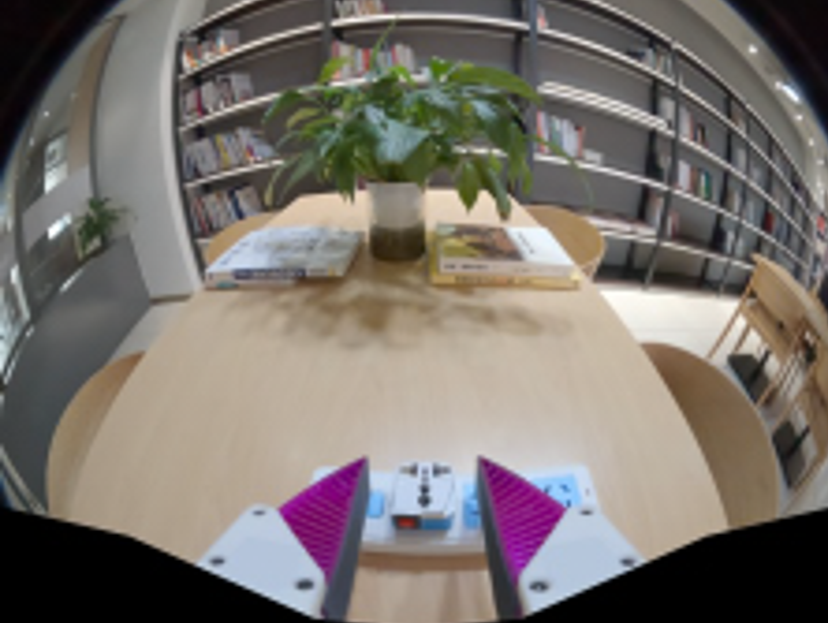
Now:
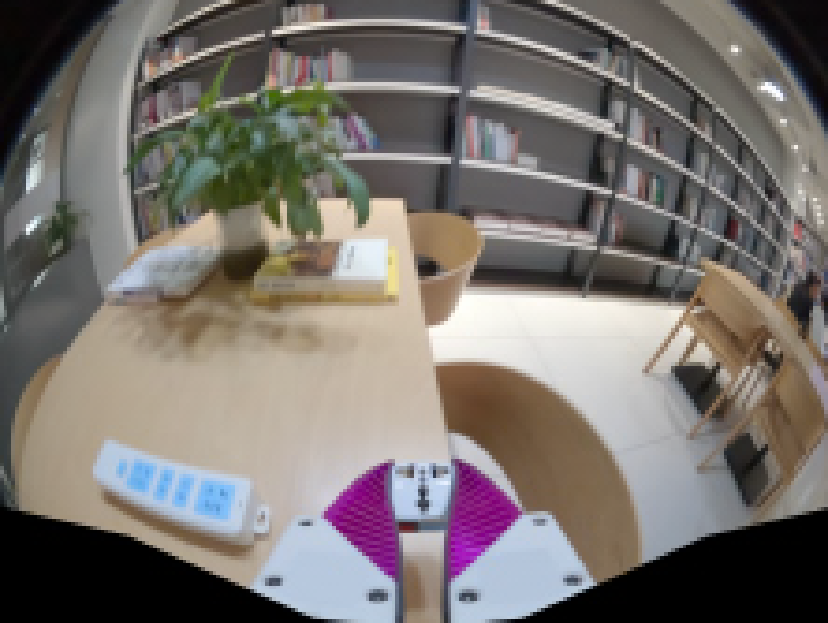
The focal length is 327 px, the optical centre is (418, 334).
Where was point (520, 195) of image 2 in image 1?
[584, 190]
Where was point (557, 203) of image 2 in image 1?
[618, 197]
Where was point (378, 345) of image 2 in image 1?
[590, 327]
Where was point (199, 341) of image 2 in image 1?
[391, 326]
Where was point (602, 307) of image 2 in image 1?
[663, 300]
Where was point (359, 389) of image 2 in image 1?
[600, 368]
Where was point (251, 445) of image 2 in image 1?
[531, 434]
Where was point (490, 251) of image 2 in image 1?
hidden
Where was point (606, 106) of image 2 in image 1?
[655, 103]
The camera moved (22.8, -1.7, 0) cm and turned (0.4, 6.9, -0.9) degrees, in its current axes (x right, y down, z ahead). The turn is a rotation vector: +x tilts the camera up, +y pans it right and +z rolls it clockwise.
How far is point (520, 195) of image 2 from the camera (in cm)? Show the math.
In image 1: (584, 190)
Lens distortion: too large to triangulate
Depth: about 199.6 cm
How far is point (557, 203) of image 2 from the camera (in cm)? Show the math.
In image 1: (618, 197)
Lens distortion: too large to triangulate
Depth: about 203.6 cm
